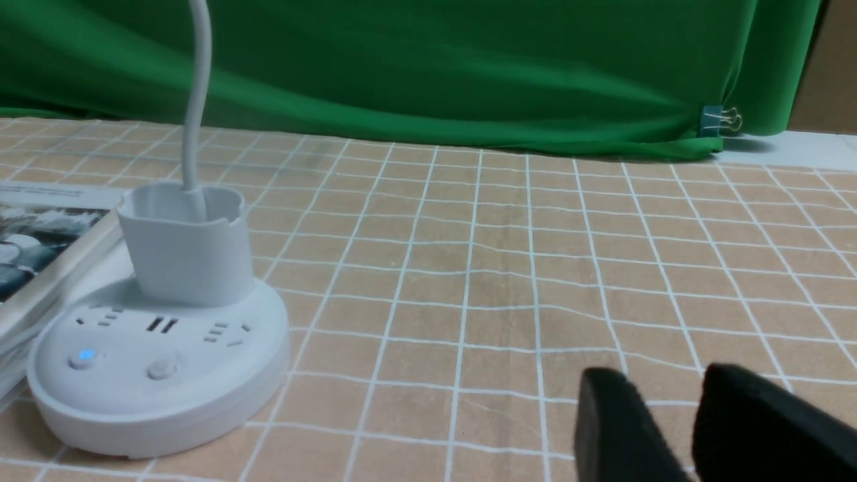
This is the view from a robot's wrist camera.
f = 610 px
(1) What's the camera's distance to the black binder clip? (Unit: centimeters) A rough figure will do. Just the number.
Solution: 63
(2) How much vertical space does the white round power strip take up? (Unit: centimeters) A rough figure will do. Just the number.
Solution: 3
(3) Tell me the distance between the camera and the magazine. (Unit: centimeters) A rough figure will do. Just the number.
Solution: 42
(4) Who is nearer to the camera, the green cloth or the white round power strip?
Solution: white round power strip
